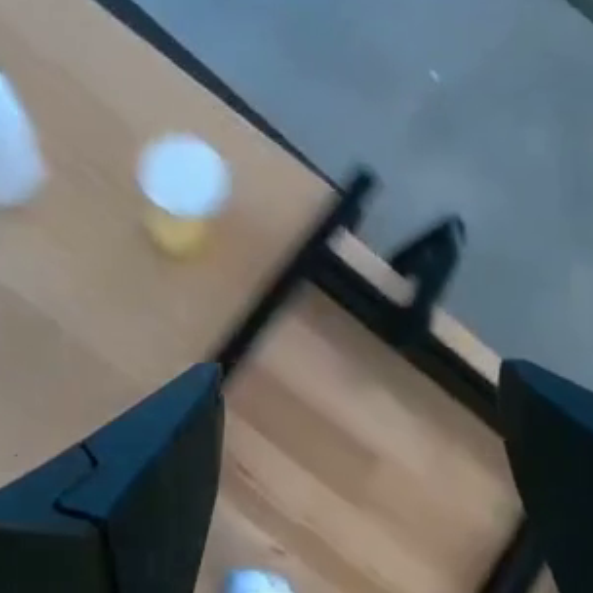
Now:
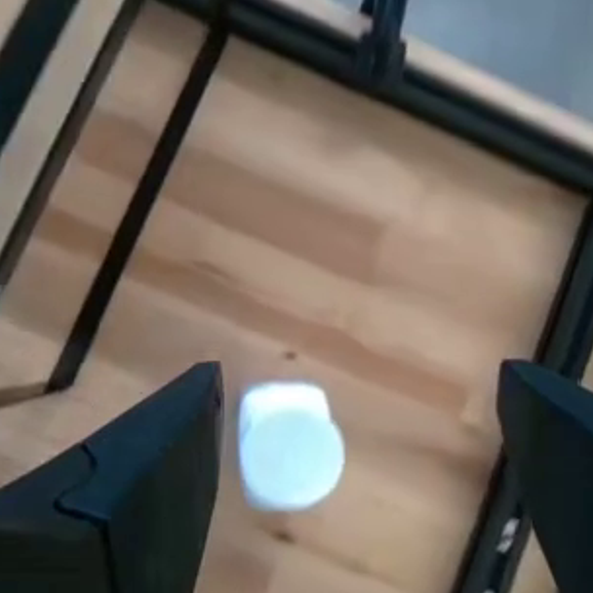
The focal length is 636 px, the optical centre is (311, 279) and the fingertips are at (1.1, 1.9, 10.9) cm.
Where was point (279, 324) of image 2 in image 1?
[274, 522]
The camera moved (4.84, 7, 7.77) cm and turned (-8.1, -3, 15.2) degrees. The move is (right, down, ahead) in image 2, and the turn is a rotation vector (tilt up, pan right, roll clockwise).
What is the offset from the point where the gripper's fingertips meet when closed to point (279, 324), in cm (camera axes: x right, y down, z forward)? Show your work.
Match in image 1: (274, 522)
Lens distortion: small
Without the rotation = (274, 522) rotated by (8.1, 3, -15.2) degrees = (359, 422)
Shift in y = 422 - 324 = 98 px
Pixels from centre = 422 - 279 = 143 px
Depth = (focal length * move down - pixels from centre * move ahead) / shift = (636 * 7 - 143 * 7.77) / 98 = (4452 - 1111.11) / 98 = 3340.89 / 98 = 34.1 cm
Right of the camera = (x - centre x) * depth / focal length = (279 - 311) * 34.1 / 636 = -1.7 cm
Down from the camera = (y - centre y) * depth / focal length = (324 - 279) * 34.1 / 636 = 2.4 cm
Offset = (right, down, depth) - fingertips = (-1.7, 2.4, 34.1) - (1.1, 1.9, 10.9) = (-2.8, 0.5, 23.2) cm
Between the fingers? no
